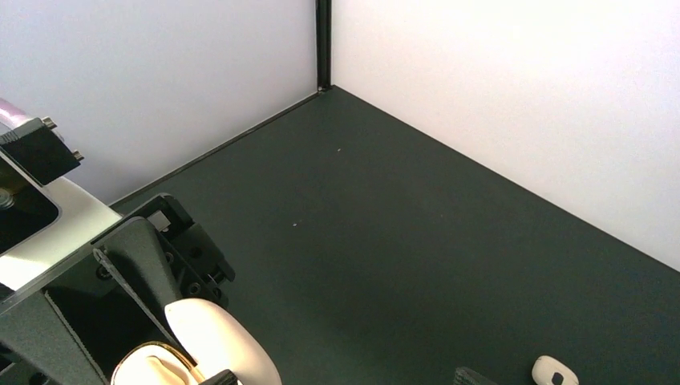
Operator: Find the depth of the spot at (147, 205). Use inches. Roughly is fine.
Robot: About 7in.
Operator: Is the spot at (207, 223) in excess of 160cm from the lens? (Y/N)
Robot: N.
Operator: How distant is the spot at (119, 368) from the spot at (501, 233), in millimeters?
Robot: About 648mm.
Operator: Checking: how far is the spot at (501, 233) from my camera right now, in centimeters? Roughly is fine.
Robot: About 64cm.
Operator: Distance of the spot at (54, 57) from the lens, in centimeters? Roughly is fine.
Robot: About 52cm.
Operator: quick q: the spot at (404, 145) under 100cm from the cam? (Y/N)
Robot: Y.
